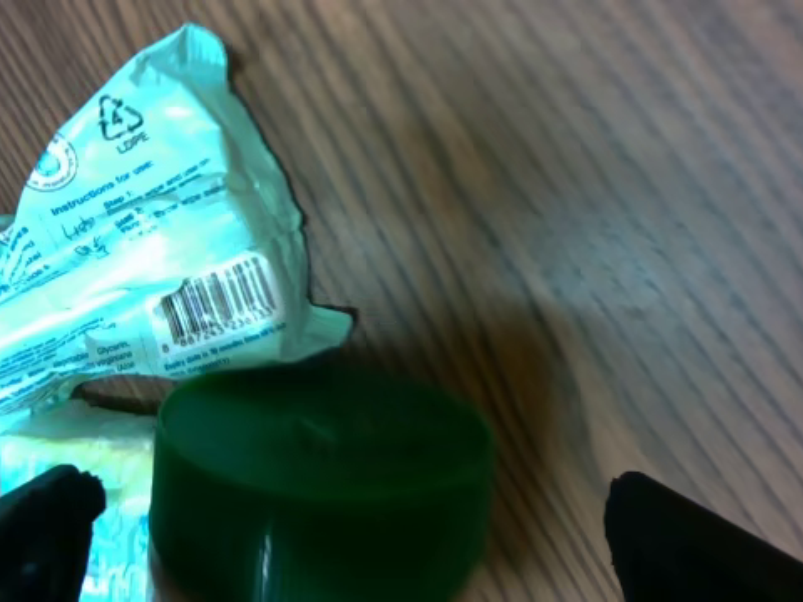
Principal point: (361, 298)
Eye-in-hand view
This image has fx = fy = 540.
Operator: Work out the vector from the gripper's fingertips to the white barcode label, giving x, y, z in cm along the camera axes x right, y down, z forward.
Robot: [-3.0, -3.4, 2.4]
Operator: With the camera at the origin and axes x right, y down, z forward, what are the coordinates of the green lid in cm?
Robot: [-0.7, 2.9, 9.8]
